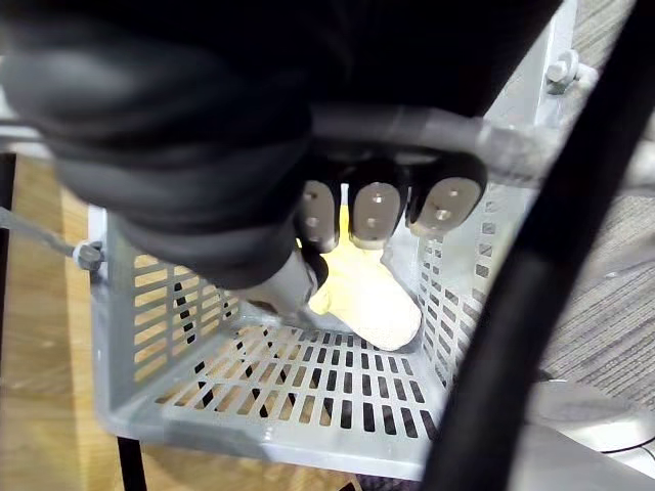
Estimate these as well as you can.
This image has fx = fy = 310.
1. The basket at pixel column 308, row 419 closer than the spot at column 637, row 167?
Nope
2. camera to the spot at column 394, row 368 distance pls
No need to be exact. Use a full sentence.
The spot at column 394, row 368 lies at roughly 0.29 m from the camera.
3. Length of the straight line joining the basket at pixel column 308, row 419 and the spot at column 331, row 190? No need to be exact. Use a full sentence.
In the real scene, the basket at pixel column 308, row 419 and the spot at column 331, row 190 are separated by 0.20 m, point to point.
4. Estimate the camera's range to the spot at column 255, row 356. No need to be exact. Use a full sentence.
The image puts the spot at column 255, row 356 at a depth of 0.29 m.
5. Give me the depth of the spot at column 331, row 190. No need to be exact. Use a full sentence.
The z-distance from the camera to the spot at column 331, row 190 is 0.09 m.
